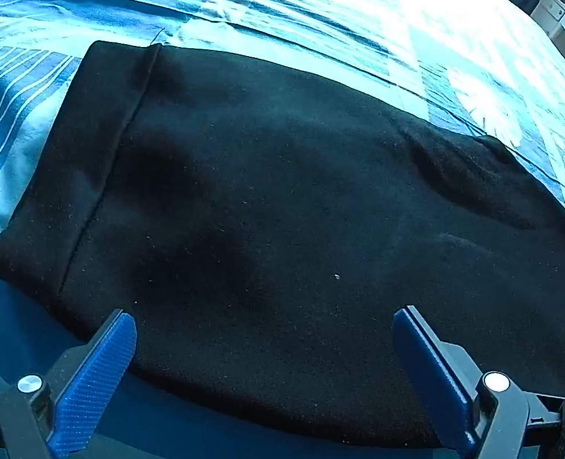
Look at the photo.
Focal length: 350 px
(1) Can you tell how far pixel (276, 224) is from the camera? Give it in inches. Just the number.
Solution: 6.3
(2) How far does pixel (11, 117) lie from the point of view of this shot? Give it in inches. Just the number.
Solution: 6.4
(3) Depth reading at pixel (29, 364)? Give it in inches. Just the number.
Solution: 4.6
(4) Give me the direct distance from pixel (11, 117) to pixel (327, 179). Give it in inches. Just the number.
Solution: 7.8
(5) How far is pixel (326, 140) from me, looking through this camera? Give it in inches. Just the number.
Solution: 7.6
